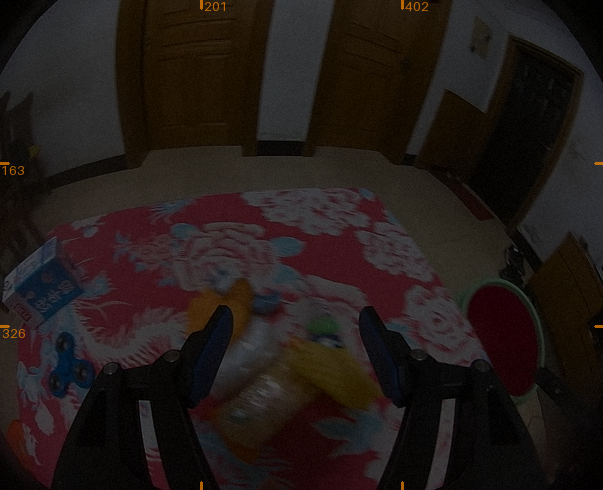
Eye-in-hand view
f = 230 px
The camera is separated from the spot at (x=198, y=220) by 0.28 m.
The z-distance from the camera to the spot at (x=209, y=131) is 1.52 m.
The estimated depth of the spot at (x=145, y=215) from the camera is 0.27 m.
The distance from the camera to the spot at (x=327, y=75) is 1.23 m.
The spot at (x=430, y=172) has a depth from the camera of 2.03 m.
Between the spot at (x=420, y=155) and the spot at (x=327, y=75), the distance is 1.22 m.
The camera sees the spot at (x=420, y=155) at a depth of 1.90 m.
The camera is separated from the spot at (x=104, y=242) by 0.23 m.
